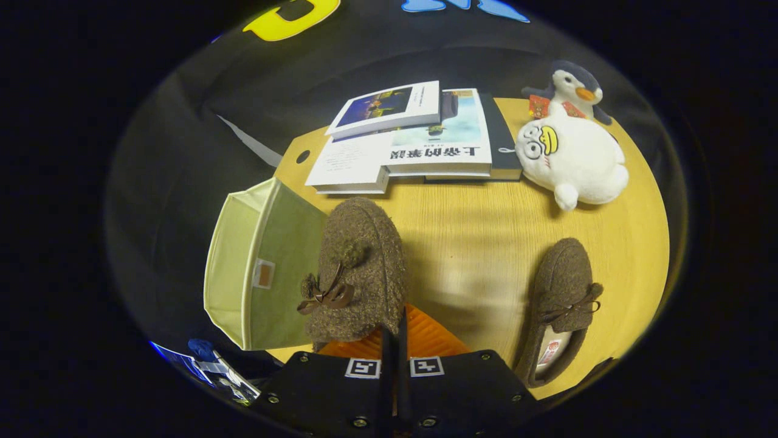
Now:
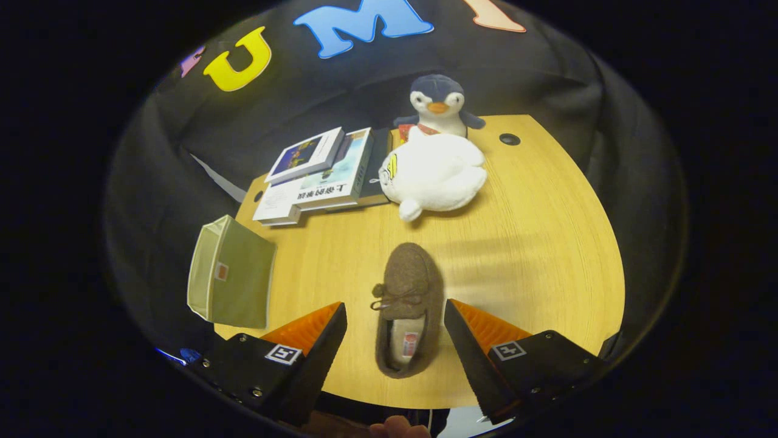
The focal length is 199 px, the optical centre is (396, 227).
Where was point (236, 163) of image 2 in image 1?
[271, 119]
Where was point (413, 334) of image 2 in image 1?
[556, 342]
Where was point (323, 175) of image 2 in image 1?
[430, 131]
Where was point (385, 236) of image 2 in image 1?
[520, 224]
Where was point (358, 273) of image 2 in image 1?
[486, 271]
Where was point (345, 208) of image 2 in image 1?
[458, 180]
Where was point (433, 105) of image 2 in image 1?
[584, 90]
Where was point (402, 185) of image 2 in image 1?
[563, 166]
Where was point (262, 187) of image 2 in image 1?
[314, 144]
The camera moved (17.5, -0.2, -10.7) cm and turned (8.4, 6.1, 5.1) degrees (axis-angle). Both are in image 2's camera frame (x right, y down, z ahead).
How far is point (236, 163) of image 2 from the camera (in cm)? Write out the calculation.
Match in image 1: (271, 119)
Lens distortion: too large to triangulate
Depth ≈ 69.6 cm
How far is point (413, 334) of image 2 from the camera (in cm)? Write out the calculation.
Match in image 1: (556, 342)
Lens distortion: too large to triangulate
Depth ≈ 23.8 cm
